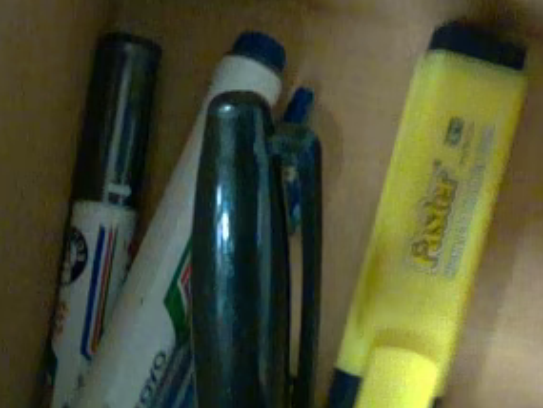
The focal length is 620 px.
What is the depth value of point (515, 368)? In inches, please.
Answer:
6.1 inches
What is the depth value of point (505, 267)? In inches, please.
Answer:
6.2 inches
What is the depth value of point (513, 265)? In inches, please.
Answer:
6.2 inches
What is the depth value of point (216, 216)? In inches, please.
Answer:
2.8 inches
